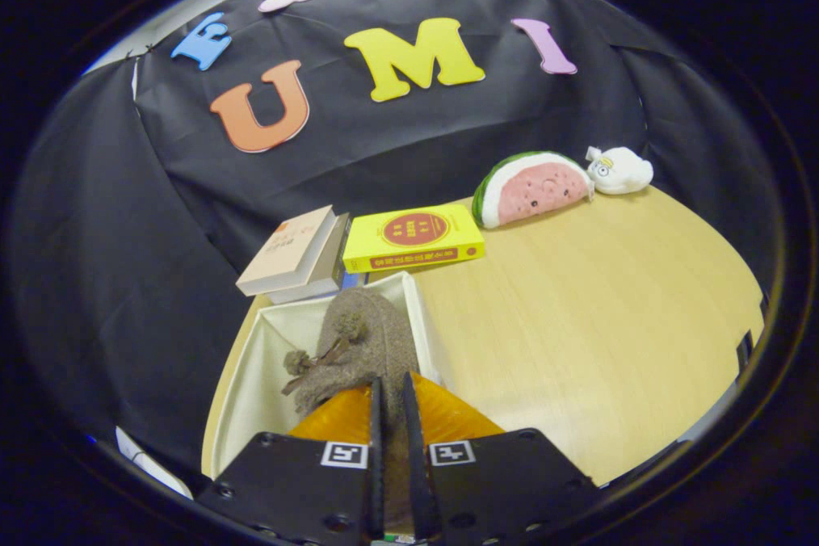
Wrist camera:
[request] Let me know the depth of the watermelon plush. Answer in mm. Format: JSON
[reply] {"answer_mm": 475}
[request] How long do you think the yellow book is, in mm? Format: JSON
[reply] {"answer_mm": 271}
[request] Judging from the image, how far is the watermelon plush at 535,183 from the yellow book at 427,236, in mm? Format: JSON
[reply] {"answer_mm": 271}
